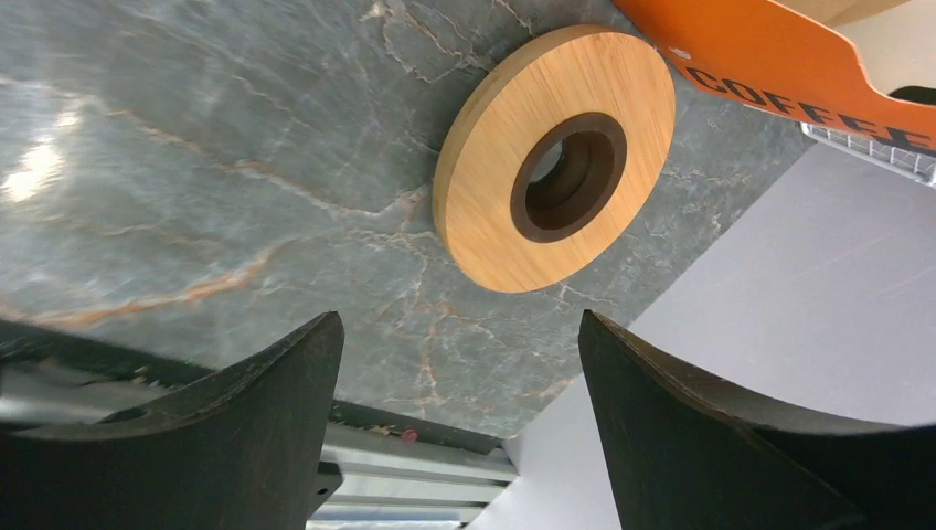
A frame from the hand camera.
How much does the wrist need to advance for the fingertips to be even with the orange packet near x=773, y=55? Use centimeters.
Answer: Around 7.2 cm.
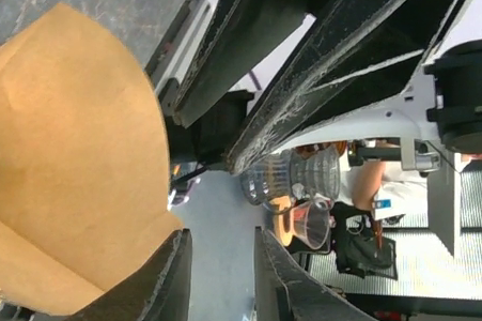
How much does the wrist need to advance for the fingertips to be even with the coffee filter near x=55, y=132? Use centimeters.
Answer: Around 6.2 cm.
